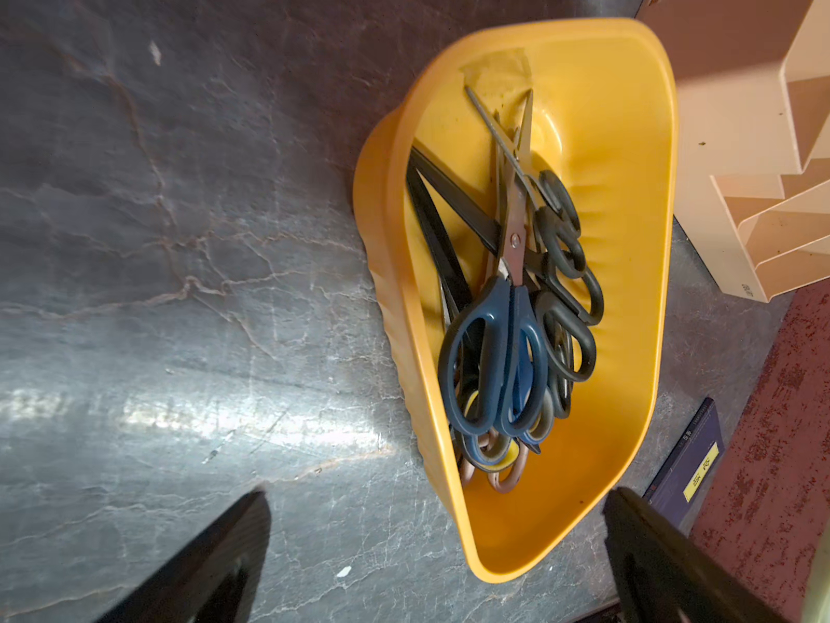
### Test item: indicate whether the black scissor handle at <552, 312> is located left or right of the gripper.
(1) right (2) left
(1)

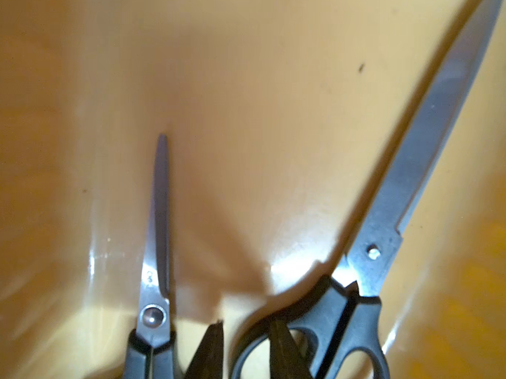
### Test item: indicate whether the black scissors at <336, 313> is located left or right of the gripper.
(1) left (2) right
(2)

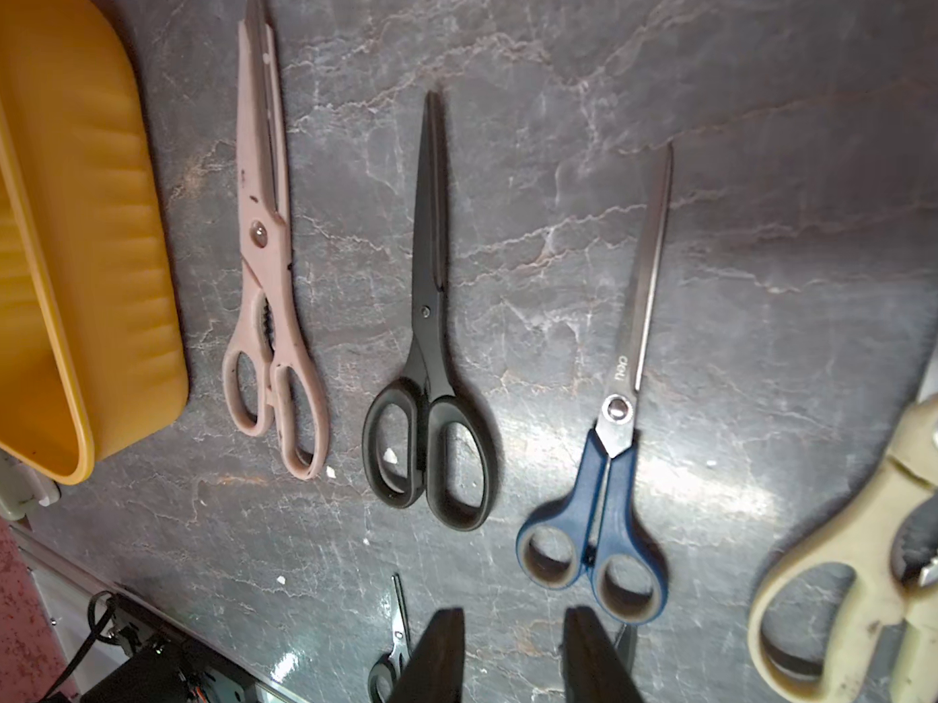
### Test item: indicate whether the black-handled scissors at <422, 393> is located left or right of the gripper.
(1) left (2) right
(1)

